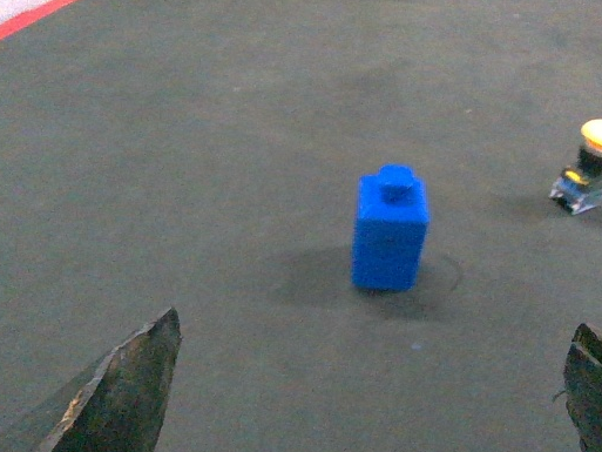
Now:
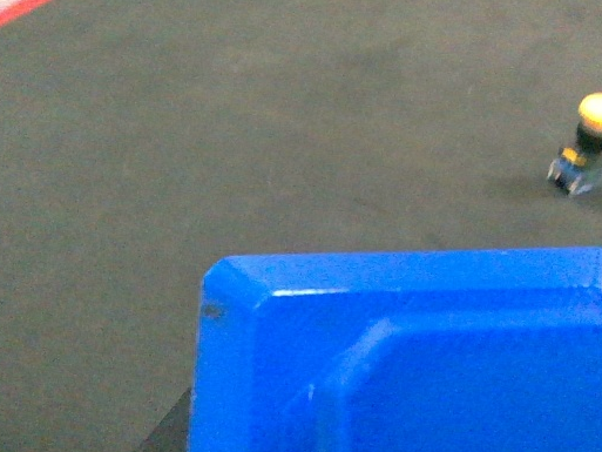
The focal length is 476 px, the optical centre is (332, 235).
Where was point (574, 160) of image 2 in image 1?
[578, 180]
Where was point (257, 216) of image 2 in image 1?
[273, 236]
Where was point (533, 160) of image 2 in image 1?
[535, 180]
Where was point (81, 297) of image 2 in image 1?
[101, 320]
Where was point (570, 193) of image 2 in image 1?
[573, 211]
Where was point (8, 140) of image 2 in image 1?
[11, 159]
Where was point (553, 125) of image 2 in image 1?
[550, 146]
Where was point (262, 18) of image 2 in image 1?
[259, 38]
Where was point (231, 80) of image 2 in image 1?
[234, 100]
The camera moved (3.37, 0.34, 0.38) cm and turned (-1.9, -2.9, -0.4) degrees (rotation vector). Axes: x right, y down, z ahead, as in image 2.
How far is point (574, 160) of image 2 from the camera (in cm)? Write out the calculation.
Same point in image 1: (578, 180)
Lens distortion: small
Without the rotation = (578, 180) rotated by (1.9, 2.9, 0.4) degrees = (611, 164)
Parallax in x = 611 - 574 = 37 px
Pixels from centre = 611 - 332 = 279 px
Depth = (focal length * move right - pixels from centre * move ahead) / parallax = (476 * 3.37 - 279 * 0.38) / 37 = (1604.12 - 106.02) / 37 = 1498.1 / 37 = 40.5 cm
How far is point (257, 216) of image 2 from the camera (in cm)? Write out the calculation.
Same point in image 1: (273, 236)
Lens distortion: small
Without the rotation = (273, 236) rotated by (1.9, 2.9, 0.4) degrees = (297, 220)
Parallax in x = 297 - 257 = 40 px
Pixels from centre = 297 - 332 = -35 px
Depth = (focal length * move right - pixels from centre * move ahead) / parallax = (476 * 3.37 - (-35) * 0.38) / 40 = (1604.12 - (-13.3)) / 40 = 1617.42 / 40 = 40.4 cm
